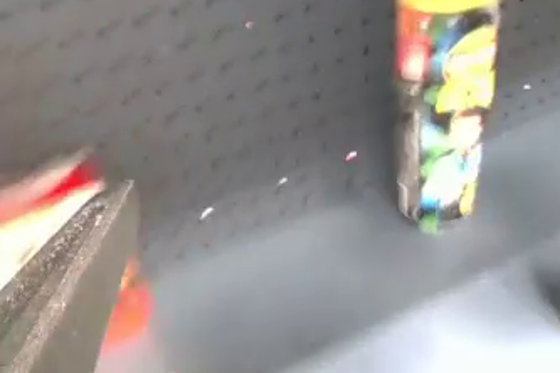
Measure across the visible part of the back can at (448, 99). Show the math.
True size ≈ 7.2 cm
Edge pixels: (399, 99), (491, 99)
Size in the image = 491 - 399 = 92 px
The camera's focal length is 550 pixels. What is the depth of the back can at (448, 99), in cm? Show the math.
Depth = focal length · true size / size in the image = 550 · 7.2 / 92 = 43.0 cm
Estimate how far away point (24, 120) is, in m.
0.37
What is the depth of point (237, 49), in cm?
40.8
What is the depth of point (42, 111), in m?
0.37
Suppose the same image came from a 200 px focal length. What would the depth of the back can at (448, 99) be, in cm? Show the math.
Depth = focal length · true size / size in the image = 200 · 7.2 / 92 = 15.7 cm
